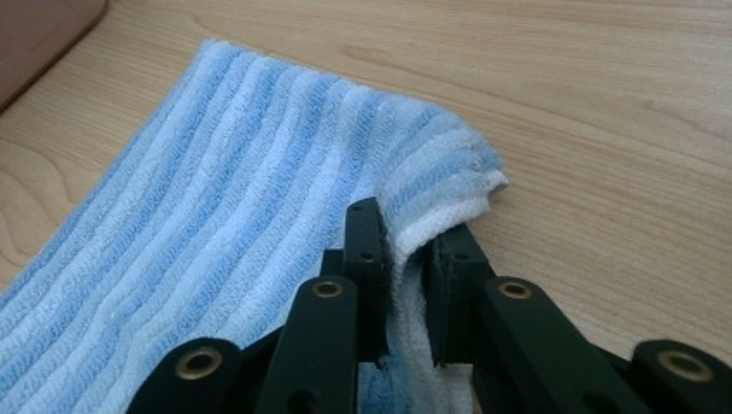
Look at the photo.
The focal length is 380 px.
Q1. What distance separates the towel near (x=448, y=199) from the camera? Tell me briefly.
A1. 8.7 centimetres from the camera.

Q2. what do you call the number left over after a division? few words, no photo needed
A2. The remainder

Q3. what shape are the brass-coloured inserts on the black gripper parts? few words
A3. Round, like rings

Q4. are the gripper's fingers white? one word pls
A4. No

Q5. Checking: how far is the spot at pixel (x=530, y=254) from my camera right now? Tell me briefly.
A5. Roughly 10.9 centimetres.

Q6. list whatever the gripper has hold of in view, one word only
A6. Towel

